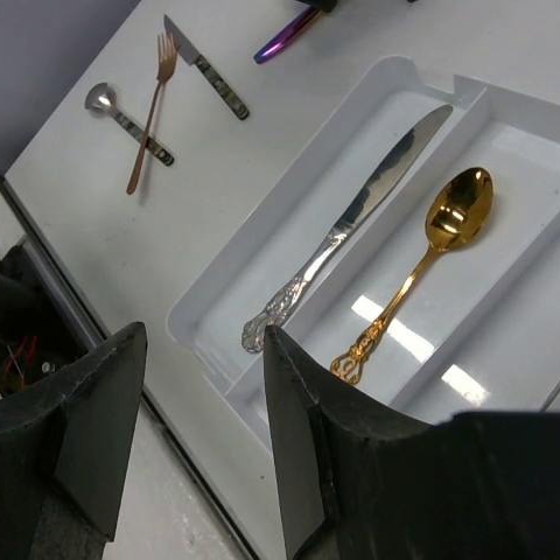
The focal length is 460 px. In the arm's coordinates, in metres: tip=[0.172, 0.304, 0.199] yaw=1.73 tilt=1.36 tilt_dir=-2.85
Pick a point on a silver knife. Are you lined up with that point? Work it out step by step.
Silver knife: at (392, 168)
Where the gripper would land, going straight down: (362, 413)
Gap right in the picture ~ 0.047 m
Gap up in the picture ~ 0.170 m
Picture right, in the arm's axes = (cos(yaw), sin(yaw)) = (cos(1.73), sin(1.73)) = (-0.159, 0.987)
Picture up, in the arm's axes = (-sin(yaw), cos(yaw)) = (-0.987, -0.159)
Move = gap right * picture right + gap up * picture up = 0.047 * (-0.159, 0.987) + 0.170 * (-0.987, -0.159) = (-0.175, 0.019) m
Goal = tip + move = (0.172, 0.304) + (-0.175, 0.019) = (-0.003, 0.323) m
Distance to move = sqrt((-0.175)**2 + 0.019**2) = 0.176 m
Lined up (within 0.02 m)? 0.176 >= 0.02, so no
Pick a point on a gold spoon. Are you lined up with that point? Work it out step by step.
Gold spoon: at (460, 210)
Where the gripper would land, going straight down: (362, 413)
Gap right in the picture ~ 0.082 m
Gap up in the picture ~ 0.111 m
Picture right, in the arm's axes = (cos(yaw), sin(yaw)) = (cos(1.73), sin(1.73)) = (-0.159, 0.987)
Picture up, in the arm's axes = (-sin(yaw), cos(yaw)) = (-0.987, -0.159)
Move = gap right * picture right + gap up * picture up = 0.082 * (-0.159, 0.987) + 0.111 * (-0.987, -0.159) = (-0.123, 0.063) m
Goal = tip + move = (0.172, 0.304) + (-0.123, 0.063) = (0.049, 0.367) m
Distance to move = sqrt((-0.123)**2 + 0.063**2) = 0.138 m
Lined up (within 0.02 m)? 0.138 >= 0.02, so no
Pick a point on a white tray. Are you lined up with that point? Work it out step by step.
White tray: at (525, 139)
Where the gripper would land, going straight down: (362, 413)
Gap right in the picture ~ 0.128 m
Gap up in the picture ~ 0.161 m
Picture right, in the arm's axes = (cos(yaw), sin(yaw)) = (cos(1.73), sin(1.73)) = (-0.159, 0.987)
Picture up, in the arm's axes = (-sin(yaw), cos(yaw)) = (-0.987, -0.159)
Move = gap right * picture right + gap up * picture up = 0.128 * (-0.159, 0.987) + 0.161 * (-0.987, -0.159) = (-0.179, 0.101) m
Goal = tip + move = (0.172, 0.304) + (-0.179, 0.101) = (-0.007, 0.405) m
Distance to move = sqrt((-0.179)**2 + 0.101**2) = 0.206 m
Lined up (within 0.02 m)? 0.206 >= 0.02, so no
